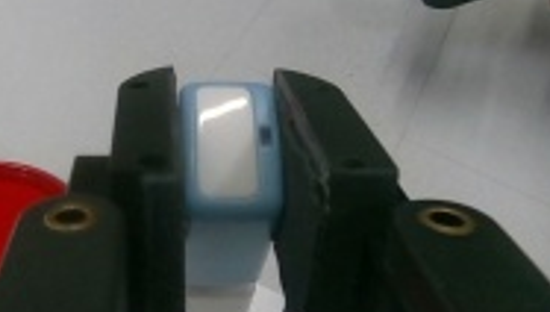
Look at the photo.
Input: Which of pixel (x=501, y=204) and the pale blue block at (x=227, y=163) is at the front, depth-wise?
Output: The pale blue block at (x=227, y=163).
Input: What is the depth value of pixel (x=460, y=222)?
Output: 0.084 m.
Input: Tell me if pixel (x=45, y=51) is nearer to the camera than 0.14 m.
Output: No.
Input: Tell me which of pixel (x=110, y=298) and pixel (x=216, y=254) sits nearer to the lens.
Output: Pixel (x=110, y=298).
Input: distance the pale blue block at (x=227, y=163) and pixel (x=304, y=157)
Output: 0.015 m.
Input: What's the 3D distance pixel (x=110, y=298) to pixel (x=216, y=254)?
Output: 0.045 m.
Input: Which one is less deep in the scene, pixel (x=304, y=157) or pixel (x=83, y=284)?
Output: Pixel (x=83, y=284).
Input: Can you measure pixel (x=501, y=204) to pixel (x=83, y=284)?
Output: 0.260 m.
